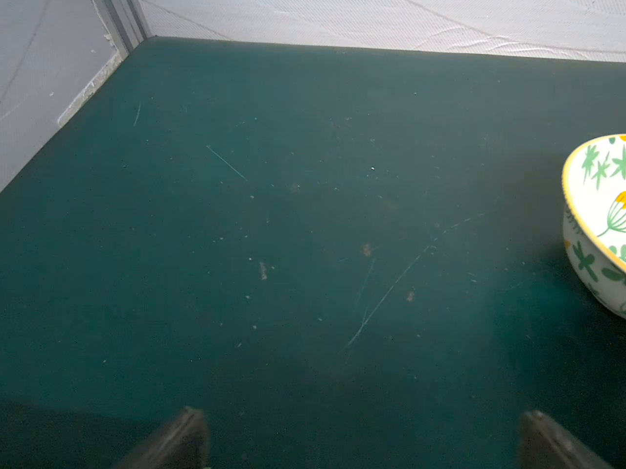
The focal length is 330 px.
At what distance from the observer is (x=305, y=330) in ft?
0.571

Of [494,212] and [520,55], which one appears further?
[520,55]

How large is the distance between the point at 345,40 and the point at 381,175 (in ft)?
0.702

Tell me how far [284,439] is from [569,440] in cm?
11.2

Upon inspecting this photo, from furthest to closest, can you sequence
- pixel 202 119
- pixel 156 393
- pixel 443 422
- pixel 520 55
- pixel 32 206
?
pixel 520 55 → pixel 202 119 → pixel 32 206 → pixel 156 393 → pixel 443 422

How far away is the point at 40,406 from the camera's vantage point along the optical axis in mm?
168

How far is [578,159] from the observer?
159mm

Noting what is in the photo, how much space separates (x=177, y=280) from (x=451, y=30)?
1.187ft

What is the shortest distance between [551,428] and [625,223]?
0.571 feet

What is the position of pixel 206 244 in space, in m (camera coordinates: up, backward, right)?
(-0.006, -0.216, -0.063)

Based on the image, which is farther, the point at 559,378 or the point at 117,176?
the point at 117,176

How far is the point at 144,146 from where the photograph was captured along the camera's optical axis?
0.930ft

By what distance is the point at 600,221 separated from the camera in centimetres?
17.6

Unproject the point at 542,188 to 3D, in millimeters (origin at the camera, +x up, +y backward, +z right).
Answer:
(31, -216, 166)

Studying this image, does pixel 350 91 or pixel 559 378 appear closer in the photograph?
pixel 559 378

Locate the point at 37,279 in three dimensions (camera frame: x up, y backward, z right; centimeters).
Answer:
(-2.5, -21.2, -15.3)

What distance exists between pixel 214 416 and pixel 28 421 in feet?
0.265

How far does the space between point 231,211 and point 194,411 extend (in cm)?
14.7

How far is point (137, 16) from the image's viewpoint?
36.8 centimetres

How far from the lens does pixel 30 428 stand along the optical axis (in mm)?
163

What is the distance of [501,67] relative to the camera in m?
0.319

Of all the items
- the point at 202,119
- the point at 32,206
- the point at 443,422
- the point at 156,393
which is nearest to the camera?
the point at 443,422

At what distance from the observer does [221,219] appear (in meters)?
0.228
